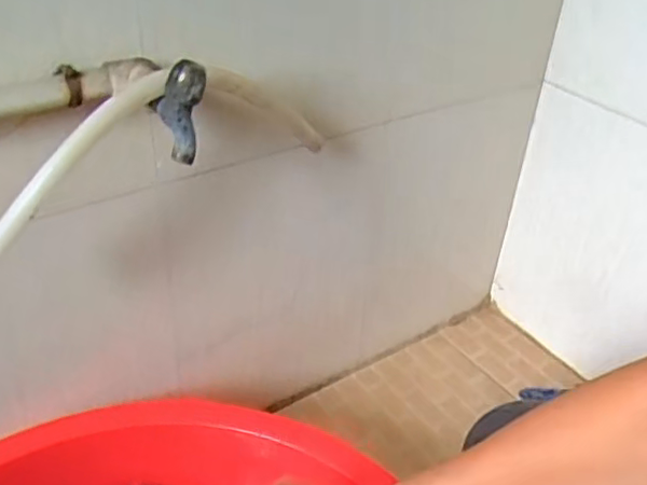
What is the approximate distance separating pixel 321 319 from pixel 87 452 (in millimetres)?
391

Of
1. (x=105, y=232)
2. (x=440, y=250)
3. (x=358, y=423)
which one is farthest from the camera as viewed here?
(x=440, y=250)

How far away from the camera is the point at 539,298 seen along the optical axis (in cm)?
118.5

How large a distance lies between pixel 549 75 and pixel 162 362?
67.8cm

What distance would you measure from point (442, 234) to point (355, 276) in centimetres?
18.9

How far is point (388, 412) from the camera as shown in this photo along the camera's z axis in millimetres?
1025

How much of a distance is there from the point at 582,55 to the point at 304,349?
56.7cm

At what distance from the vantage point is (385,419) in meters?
1.01

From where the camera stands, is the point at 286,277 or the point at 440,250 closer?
the point at 286,277

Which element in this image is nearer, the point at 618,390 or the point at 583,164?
the point at 618,390

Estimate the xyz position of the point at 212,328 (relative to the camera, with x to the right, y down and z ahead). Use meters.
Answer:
(-0.140, 0.108, 0.835)

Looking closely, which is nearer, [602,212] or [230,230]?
[230,230]

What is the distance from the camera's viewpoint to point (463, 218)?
112.6 centimetres

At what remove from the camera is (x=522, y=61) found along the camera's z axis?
3.024 feet

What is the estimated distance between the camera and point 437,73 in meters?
0.87

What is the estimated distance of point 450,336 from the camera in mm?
1180

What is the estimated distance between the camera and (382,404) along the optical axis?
1.03 meters

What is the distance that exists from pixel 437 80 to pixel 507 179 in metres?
0.31

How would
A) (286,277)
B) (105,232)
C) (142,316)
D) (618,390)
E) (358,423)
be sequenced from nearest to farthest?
(618,390)
(105,232)
(142,316)
(286,277)
(358,423)

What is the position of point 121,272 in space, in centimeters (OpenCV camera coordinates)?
(-21.8, 3.2, 70.7)

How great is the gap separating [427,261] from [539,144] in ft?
0.85

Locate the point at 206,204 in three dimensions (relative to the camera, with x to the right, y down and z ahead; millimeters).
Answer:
(-129, -42, 727)

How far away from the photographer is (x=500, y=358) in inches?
45.26
